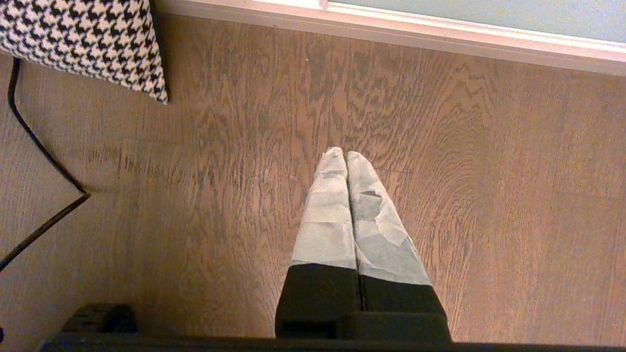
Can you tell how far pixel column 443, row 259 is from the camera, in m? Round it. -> around 0.61 m
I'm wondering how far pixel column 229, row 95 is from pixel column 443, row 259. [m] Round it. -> around 0.51 m
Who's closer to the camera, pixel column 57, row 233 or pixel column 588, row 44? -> pixel column 588, row 44
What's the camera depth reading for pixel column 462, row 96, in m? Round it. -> around 0.58 m
